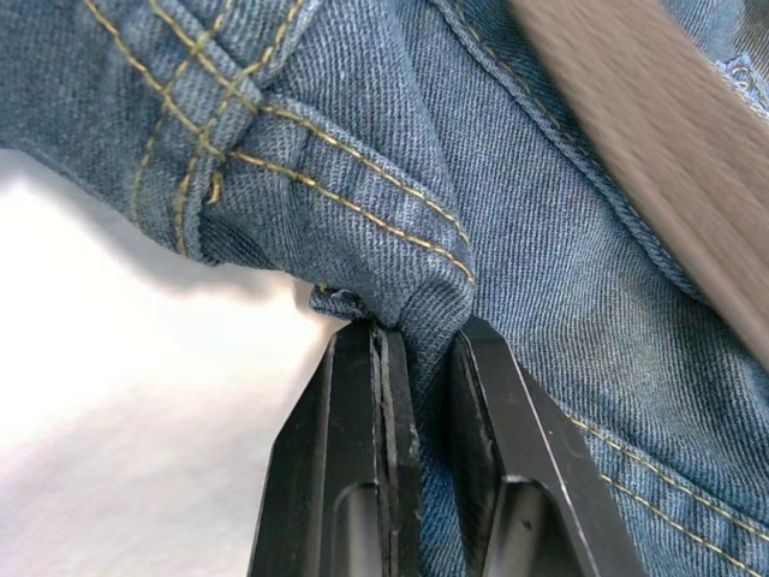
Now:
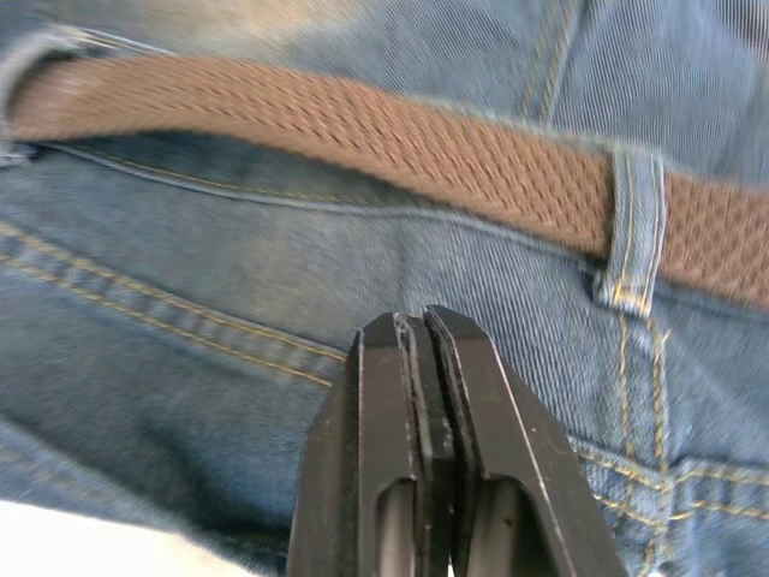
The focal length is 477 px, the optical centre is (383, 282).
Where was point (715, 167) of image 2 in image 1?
out of view
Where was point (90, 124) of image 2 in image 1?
out of view
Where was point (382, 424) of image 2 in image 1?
moved
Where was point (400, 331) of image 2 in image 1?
moved
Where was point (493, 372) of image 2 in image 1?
on the gripper
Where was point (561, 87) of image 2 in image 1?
out of view
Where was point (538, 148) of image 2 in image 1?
out of view
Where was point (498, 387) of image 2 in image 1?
on the gripper
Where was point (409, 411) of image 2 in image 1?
on the gripper
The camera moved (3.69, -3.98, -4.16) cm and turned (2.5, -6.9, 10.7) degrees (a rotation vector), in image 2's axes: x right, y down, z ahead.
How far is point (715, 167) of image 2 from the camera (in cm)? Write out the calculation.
In image 1: out of view, so can't triangulate
Depth by eye: about 12.8 cm
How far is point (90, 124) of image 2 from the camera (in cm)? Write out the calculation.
In image 1: out of view, so can't triangulate
Depth by eye: about 11.6 cm
